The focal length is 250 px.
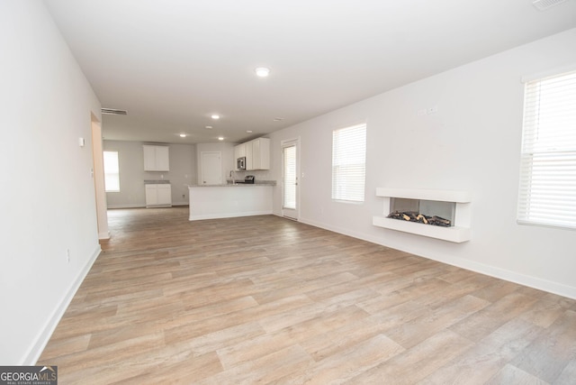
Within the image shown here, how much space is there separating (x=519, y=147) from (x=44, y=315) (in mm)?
4451

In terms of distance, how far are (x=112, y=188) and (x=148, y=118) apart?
5.13 metres

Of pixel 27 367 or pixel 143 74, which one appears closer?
pixel 27 367

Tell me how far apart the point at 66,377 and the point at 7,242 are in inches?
31.7

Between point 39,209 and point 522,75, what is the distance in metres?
4.47

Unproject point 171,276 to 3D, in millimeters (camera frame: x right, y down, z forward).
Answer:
(-1329, 954, 2824)

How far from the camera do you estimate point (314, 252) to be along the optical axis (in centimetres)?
371

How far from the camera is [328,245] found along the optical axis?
409cm

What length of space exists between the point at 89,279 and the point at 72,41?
2.47m

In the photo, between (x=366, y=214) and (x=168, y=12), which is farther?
(x=366, y=214)

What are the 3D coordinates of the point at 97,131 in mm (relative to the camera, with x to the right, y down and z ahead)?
(-3360, -1080, 4371)

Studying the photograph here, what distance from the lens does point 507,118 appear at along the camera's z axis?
2.71 metres

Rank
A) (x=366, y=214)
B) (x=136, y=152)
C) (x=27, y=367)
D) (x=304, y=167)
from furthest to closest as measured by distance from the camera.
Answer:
(x=136, y=152)
(x=304, y=167)
(x=366, y=214)
(x=27, y=367)

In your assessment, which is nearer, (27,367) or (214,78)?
(27,367)

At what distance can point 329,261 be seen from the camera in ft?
10.9

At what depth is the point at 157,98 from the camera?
4215mm

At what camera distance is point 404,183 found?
148 inches

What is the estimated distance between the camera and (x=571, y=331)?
6.02ft

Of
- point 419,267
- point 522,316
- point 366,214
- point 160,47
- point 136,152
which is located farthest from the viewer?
point 136,152

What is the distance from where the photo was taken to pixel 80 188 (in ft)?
9.41

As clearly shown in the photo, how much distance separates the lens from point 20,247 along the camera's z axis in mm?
1443

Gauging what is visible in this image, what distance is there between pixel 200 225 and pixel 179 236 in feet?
3.58

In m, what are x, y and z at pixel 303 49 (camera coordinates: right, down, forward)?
(0.17, -1.52, 2.63)
